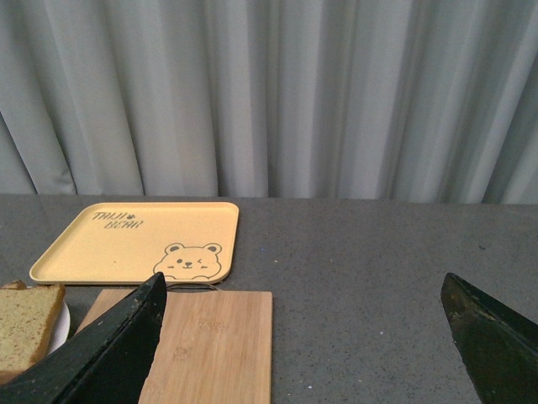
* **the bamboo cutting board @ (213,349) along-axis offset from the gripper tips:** 17.4cm
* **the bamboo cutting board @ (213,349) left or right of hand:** left
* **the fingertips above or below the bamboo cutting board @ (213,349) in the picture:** above
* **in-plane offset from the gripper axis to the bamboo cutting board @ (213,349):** left 7.3cm, down 26.6cm
